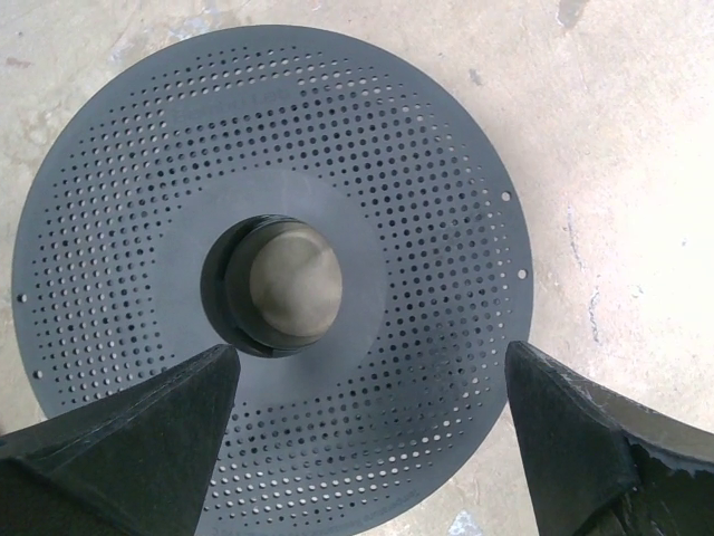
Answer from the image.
Q: Out of point (604, 68) and point (405, 273), which one is the farther away? Use a full sentence.
A: Depth comparison of point (604, 68) and point (405, 273): the farther is point (604, 68).
Q: Report the depth value at point (122, 172). Use a full sentence.
A: The image puts point (122, 172) at a depth of 19.3 cm.
Q: What's the difference between how far point (620, 146) is and how far point (430, 201) is from the camera? Use a full sentence.
A: How much farther point (620, 146) is than point (430, 201) from the camera: 5.7 cm.
Q: In this image, which is closer: point (47, 289) or point (652, 433)? Use a full sentence.
A: Checking point (47, 289) against point (652, 433), the one with less depth is point (652, 433).
Q: What is the true 3D distance from point (122, 172) to point (652, 433)? Use a full sentence.
A: Measured in 3D, the distance from point (122, 172) to point (652, 433) is 19.3 cm.
